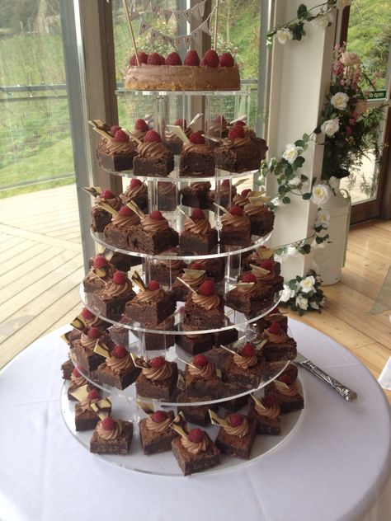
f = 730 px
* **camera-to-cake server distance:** 4 ft.
